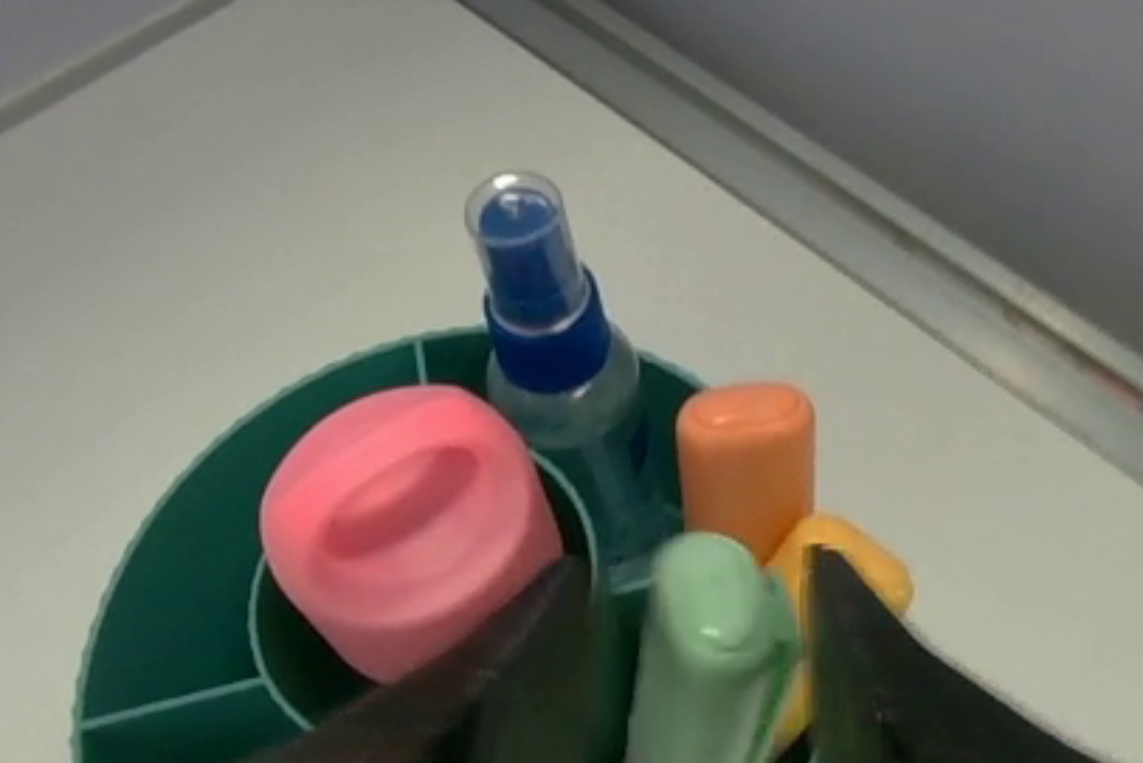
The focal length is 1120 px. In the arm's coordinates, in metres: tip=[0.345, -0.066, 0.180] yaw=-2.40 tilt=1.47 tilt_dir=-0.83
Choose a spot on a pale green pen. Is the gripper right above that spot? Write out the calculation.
Pale green pen: pixel (696, 741)
Going straight down, the gripper lands at: (706, 630)
Gap right in the picture ≈ -0.003 m
Gap up in the picture ≈ -0.011 m
Picture right, in the arm's axes = (cos(yaw), sin(yaw)) = (cos(-2.40), sin(-2.40)) = (-0.737, -0.675)
Picture up, in the arm's axes = (-sin(yaw), cos(yaw)) = (0.675, -0.737)
Move = gap right × picture right + gap up × picture up = -0.003 × (-0.737, -0.675) + (-0.011) × (0.675, -0.737) = (-0.005, 0.010) m
Target = tip + move = (0.345, -0.066) + (-0.005, 0.010) = (0.340, -0.056) m
Distance to move = √((-0.005)² + 0.010²) = 0.011 m
Lined up (within 0.02 m)? 0.011 < 0.02, so yes
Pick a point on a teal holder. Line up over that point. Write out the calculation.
Teal holder: pixel (142, 632)
Going straight down, the gripper lands at: (706, 630)
Gap right in the picture ≈ -0.123 m
Gap up in the picture ≈ 0.030 m
Picture right, in the arm's axes = (cos(yaw), sin(yaw)) = (cos(-2.40), sin(-2.40)) = (-0.737, -0.675)
Picture up, in the arm's axes = (-sin(yaw), cos(yaw)) = (0.675, -0.737)
Move = gap right × picture right + gap up × picture up = -0.123 × (-0.737, -0.675) + 0.030 × (0.675, -0.737) = (0.111, 0.061) m
Target = tip + move = (0.345, -0.066) + (0.111, 0.061) = (0.456, -0.005) m
Distance to move = √(0.111² + 0.061²) = 0.127 m
Already lined up (within 0.02 m)? 0.127 ≥ 0.02, so no
